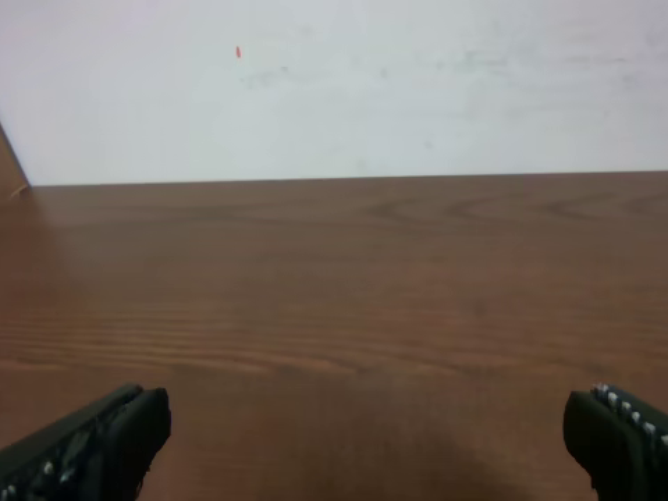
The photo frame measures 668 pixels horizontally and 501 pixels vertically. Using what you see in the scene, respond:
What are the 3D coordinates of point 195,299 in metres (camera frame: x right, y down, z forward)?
(-0.122, 0.044, 0.414)

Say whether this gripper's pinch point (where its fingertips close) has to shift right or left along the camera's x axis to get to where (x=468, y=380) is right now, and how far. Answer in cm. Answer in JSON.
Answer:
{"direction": "right", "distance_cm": 8.5}

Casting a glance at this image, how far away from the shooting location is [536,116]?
541mm

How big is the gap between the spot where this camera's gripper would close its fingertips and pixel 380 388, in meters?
0.221

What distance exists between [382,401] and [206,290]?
205 mm

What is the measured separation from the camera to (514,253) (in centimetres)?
42.7

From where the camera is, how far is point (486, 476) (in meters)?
0.245

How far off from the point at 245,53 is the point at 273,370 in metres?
0.395

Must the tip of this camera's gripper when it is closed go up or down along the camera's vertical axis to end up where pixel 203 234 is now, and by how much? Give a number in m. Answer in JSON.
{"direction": "up", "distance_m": 0.052}

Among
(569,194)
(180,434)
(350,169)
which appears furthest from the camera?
(350,169)

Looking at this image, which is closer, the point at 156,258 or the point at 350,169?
the point at 156,258

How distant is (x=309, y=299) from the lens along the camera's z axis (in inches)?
15.63

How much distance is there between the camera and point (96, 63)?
0.579m

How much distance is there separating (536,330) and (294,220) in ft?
0.955

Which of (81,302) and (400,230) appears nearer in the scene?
(81,302)

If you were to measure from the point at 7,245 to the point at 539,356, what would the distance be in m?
0.567

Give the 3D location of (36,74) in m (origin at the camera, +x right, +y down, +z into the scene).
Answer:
(-0.372, -0.222, 0.597)

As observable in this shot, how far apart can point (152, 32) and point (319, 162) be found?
0.248 metres

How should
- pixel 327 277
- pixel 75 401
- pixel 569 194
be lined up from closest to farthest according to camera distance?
pixel 75 401
pixel 327 277
pixel 569 194

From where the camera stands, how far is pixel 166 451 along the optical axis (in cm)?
28.3

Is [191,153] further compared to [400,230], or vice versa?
[191,153]

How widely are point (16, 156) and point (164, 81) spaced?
258 mm

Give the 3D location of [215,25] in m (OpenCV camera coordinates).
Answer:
(-0.138, -0.262, 0.538)

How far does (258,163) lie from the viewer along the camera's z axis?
2.036 feet

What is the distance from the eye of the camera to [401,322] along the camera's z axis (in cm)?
36.1

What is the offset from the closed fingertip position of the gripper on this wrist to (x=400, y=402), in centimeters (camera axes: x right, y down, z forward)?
(3.7, 6.6, 19.9)

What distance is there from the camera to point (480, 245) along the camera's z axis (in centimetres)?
44.5
